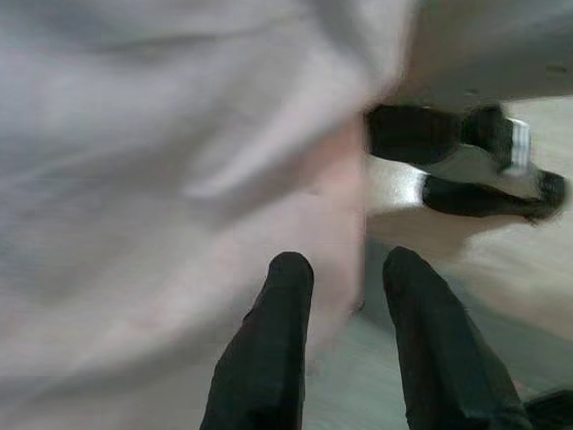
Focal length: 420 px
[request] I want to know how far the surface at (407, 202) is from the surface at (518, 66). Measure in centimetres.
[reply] Close to 39 cm.
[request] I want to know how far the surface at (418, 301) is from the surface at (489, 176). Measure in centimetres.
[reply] Close to 39 cm.
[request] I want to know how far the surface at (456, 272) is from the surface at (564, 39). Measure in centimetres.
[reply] Close to 43 cm.
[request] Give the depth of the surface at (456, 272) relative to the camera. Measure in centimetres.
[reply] Depth: 57 cm.
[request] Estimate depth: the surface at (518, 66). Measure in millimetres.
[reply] 215 mm from the camera.
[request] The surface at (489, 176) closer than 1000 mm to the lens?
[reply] Yes.
